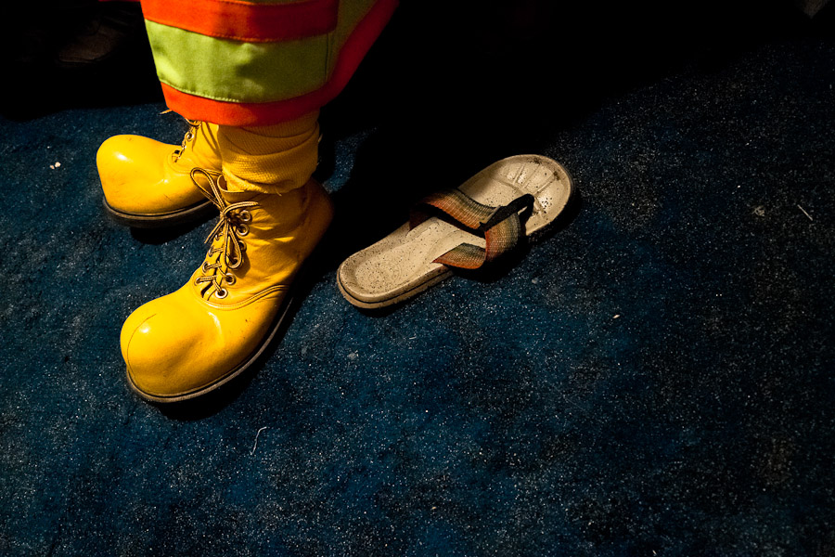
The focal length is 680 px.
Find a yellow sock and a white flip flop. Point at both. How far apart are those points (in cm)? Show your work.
Yellow sock: at (270, 155), depth ~ 61.5 cm
White flip flop: at (461, 237), depth ~ 77.6 cm
Gap in the image plane ~ 19.4 cm
Depth gap = 77.6 - 61.5 = 16.1 cm
Distance = sqrt(gap in the image plane**2 + depth gap**2) = sqrt(19.4**2 + 16.1**2) = 25.2 cm
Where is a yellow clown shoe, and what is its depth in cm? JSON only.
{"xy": [225, 293], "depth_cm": 71.3}
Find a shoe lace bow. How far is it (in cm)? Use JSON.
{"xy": [223, 237], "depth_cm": 70.5}
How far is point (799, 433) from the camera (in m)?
0.621
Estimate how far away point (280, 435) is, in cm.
70.2
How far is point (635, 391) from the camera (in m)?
0.663
